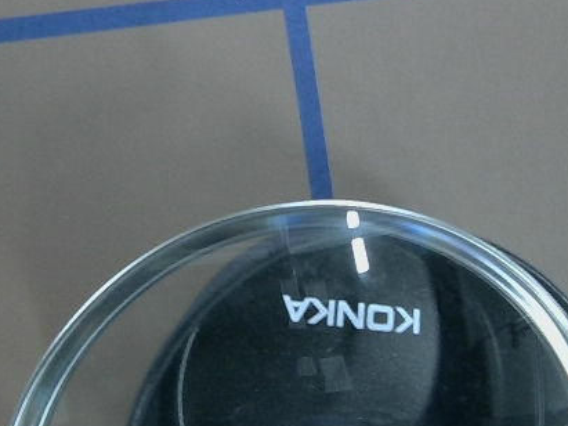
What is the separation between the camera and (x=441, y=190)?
296 mm

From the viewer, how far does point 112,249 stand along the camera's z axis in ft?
0.932

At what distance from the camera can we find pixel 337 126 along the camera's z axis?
11.39 inches

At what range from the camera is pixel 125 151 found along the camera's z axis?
28.1cm

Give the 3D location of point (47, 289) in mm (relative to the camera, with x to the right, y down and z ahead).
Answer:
(-103, 33, 283)

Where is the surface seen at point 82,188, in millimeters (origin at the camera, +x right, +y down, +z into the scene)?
(-88, -11, 281)

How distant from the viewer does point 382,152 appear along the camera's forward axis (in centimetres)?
29.2

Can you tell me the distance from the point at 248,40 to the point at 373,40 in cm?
5.7

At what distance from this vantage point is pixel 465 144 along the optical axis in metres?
0.295

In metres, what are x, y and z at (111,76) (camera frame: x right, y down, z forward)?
(-0.075, -0.059, 0.279)

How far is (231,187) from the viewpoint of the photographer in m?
0.287

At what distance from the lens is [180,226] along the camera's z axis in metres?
0.286

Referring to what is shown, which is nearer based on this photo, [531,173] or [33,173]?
[33,173]

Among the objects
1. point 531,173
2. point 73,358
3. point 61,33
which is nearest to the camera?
point 73,358

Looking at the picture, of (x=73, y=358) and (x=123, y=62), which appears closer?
(x=73, y=358)

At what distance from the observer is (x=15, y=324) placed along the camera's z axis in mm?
282

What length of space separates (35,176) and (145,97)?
5.8 cm

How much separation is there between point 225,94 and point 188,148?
29 mm

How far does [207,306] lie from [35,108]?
0.117 meters

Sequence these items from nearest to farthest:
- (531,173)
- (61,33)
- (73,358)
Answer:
(73,358), (61,33), (531,173)

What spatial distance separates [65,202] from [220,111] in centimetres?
7.8

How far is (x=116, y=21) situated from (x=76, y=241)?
0.097 m
